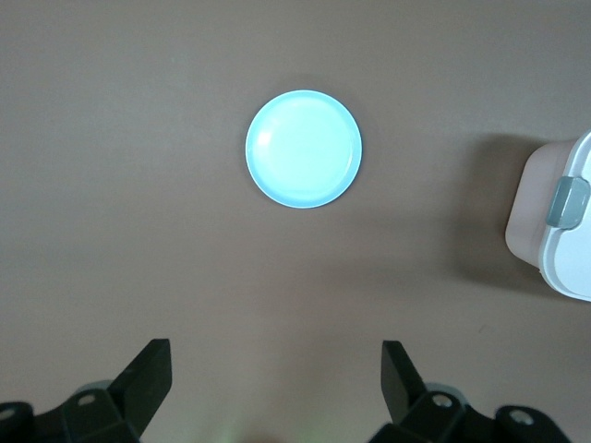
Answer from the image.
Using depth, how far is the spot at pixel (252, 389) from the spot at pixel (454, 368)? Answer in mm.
373 millimeters.
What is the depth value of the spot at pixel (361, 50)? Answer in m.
0.563 meters.
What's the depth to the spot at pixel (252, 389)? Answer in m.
0.657 meters.
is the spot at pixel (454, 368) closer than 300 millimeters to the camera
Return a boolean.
False
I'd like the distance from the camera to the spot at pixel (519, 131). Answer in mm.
582 millimeters.
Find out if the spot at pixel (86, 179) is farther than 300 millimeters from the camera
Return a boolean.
True
